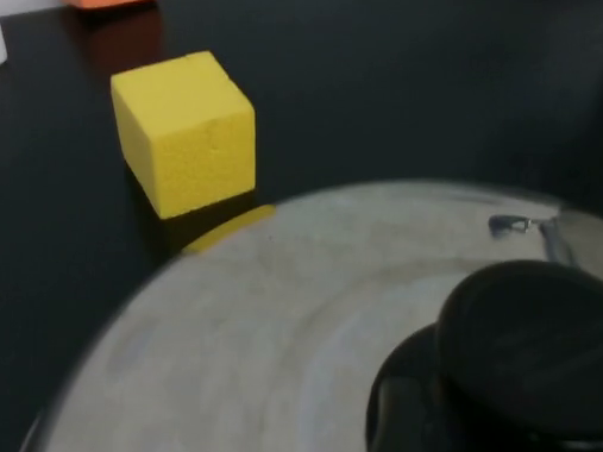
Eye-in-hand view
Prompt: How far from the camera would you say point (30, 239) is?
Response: 9.5 inches

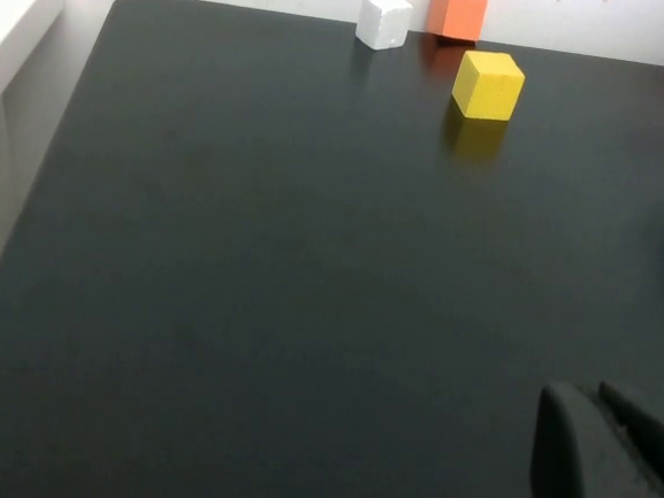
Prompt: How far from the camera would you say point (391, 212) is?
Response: 15.5 inches

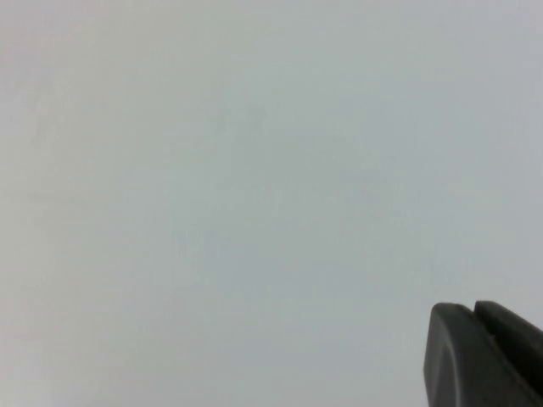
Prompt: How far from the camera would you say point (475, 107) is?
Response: 24.1 inches

